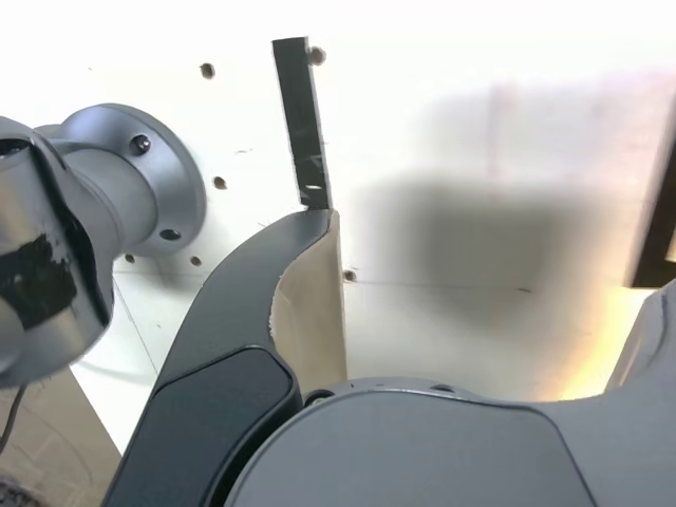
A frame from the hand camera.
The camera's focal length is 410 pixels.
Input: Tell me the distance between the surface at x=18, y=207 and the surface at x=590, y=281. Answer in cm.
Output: 29.5
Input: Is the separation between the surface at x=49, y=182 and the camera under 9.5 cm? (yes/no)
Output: No
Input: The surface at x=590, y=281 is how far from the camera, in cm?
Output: 24.0
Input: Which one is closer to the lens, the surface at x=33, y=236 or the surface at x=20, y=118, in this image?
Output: surface at x=33, y=236
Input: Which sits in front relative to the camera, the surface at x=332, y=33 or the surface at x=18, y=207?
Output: surface at x=18, y=207
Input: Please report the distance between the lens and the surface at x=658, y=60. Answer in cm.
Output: 18.0
